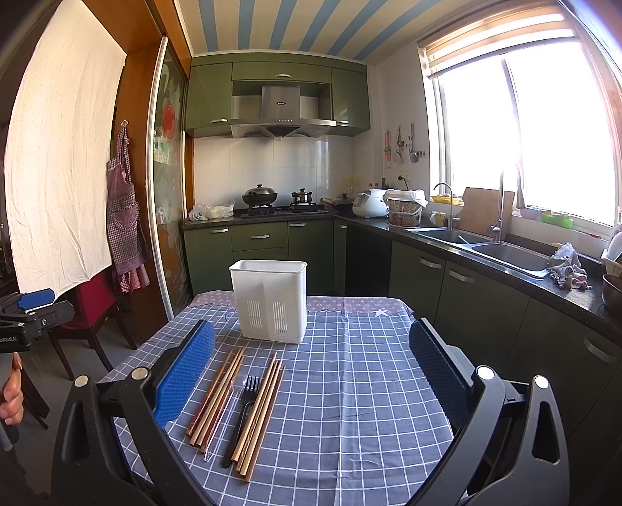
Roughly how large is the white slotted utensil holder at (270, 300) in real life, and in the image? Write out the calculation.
Real size ≈ 16.6 cm
Opposite edges: (268, 260), (268, 339)
Apparent size = 339 - 260 = 79 px
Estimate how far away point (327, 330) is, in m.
0.513
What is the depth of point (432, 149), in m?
1.499
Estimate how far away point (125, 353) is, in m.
1.282
